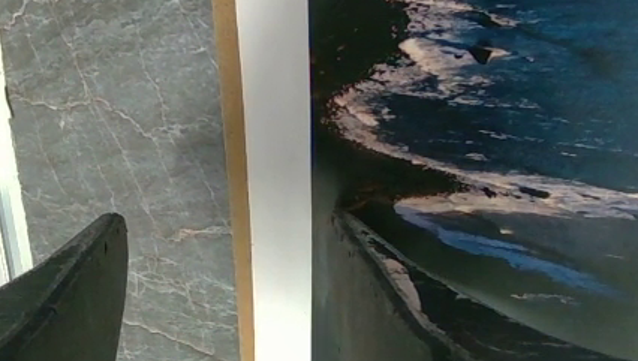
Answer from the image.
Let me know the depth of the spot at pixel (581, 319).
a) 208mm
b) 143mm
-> b) 143mm
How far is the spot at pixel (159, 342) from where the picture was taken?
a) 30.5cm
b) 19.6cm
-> b) 19.6cm
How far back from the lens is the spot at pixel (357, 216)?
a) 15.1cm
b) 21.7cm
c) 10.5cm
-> a) 15.1cm
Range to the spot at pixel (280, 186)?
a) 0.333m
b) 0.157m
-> b) 0.157m
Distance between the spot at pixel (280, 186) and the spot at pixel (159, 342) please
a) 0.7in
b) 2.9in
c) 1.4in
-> b) 2.9in
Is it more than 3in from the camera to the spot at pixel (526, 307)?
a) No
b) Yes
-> b) Yes
